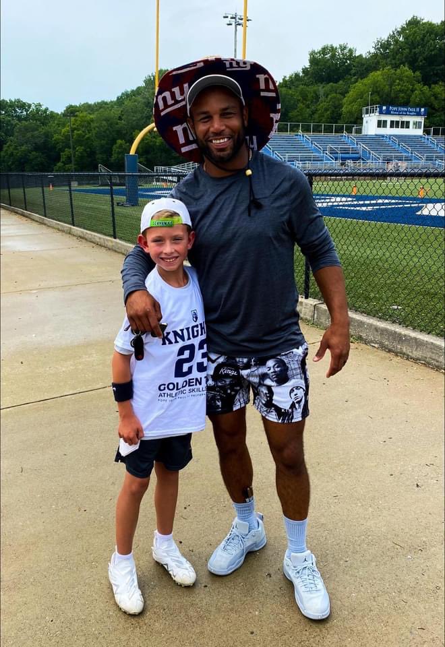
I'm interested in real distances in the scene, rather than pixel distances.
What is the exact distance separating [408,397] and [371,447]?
732 mm

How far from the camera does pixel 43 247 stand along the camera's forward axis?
1068cm

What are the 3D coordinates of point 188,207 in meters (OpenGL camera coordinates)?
(-0.13, 0.43, -1.91)

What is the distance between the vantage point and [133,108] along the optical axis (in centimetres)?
7275

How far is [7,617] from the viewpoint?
6.60 feet

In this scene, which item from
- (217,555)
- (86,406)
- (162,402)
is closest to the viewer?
(162,402)

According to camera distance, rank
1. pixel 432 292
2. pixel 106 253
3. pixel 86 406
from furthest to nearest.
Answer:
pixel 106 253 > pixel 432 292 > pixel 86 406

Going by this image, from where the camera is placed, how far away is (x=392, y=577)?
215 cm

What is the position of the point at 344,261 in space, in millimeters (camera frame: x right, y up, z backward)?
(1899, 973, -8062)

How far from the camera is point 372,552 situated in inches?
90.4

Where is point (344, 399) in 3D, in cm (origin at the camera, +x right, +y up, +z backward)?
(86, -54, -366)

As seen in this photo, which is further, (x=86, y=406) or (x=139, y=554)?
(x=86, y=406)

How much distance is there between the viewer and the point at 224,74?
185 cm

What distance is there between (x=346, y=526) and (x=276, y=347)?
1091 mm

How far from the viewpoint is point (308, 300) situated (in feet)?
17.6

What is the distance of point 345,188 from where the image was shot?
25062 millimetres

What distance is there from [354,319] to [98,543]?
3192mm

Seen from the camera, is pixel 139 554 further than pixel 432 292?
No

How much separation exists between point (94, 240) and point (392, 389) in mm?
8603

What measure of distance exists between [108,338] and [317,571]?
3474mm

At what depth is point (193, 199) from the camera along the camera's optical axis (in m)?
1.92

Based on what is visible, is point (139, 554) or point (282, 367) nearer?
point (282, 367)

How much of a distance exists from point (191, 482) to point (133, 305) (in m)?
1.44
